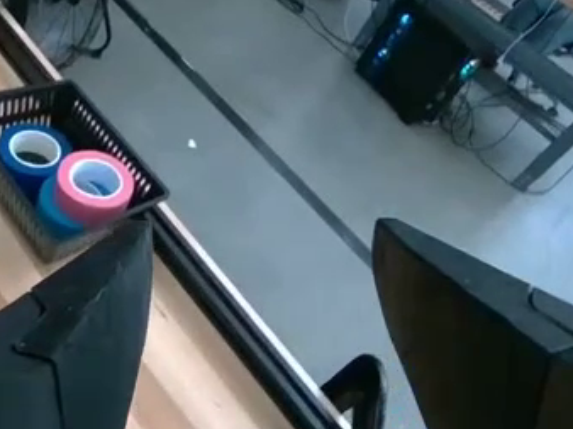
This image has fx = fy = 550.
To line the meshed black bin at pixel x=56, y=105 up with the gripper, the robot's other arm would have to move it in this image to the right.
Relative to the meshed black bin at pixel x=56, y=105, the pink tape roll at pixel x=94, y=173 is, in the camera's directions, 0.05m to the right, 0.06m down and 0.05m back.
